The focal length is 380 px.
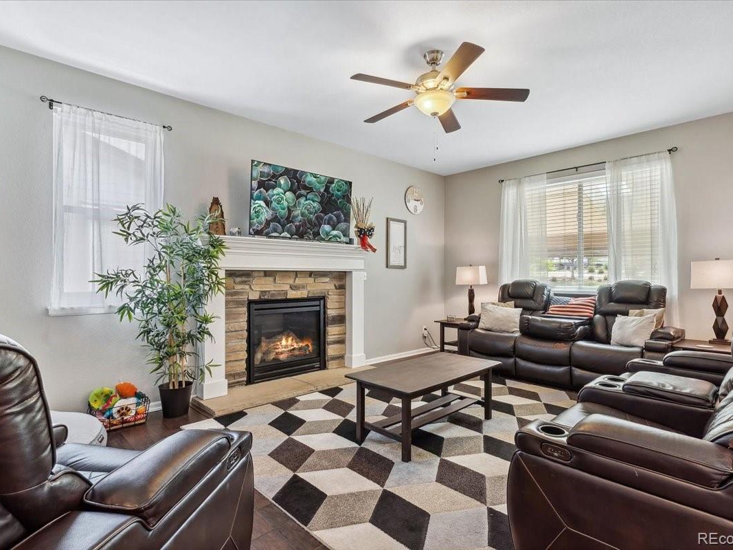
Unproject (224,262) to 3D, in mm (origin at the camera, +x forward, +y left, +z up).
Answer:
(3431, 1286, 114)

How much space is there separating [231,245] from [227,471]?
2580 mm

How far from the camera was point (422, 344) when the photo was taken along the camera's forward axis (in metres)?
5.61

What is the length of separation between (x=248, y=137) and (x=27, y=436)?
3.59 metres

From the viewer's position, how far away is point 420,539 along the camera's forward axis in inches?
63.8

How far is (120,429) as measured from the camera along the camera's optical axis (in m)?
2.81

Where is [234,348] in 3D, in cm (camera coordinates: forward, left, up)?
(363, 126, -71)

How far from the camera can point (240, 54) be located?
2.64 m

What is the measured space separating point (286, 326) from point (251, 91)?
7.52 feet

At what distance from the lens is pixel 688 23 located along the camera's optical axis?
2.30 m

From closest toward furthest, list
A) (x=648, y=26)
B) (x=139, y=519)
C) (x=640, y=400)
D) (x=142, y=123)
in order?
(x=139, y=519) → (x=640, y=400) → (x=648, y=26) → (x=142, y=123)

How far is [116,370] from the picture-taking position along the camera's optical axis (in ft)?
9.95

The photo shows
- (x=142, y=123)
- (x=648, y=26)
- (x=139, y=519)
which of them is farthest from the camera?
(x=142, y=123)

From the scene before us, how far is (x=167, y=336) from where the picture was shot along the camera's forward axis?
307 centimetres

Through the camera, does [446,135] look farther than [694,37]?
Yes

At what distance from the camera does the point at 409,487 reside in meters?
2.02

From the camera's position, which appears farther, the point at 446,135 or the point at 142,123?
the point at 446,135

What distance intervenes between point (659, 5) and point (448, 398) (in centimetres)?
287

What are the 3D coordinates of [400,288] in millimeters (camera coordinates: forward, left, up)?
(5308, -472, -190)

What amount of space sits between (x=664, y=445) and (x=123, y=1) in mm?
3187

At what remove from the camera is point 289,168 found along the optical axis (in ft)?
13.2

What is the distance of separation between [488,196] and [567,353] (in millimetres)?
2571
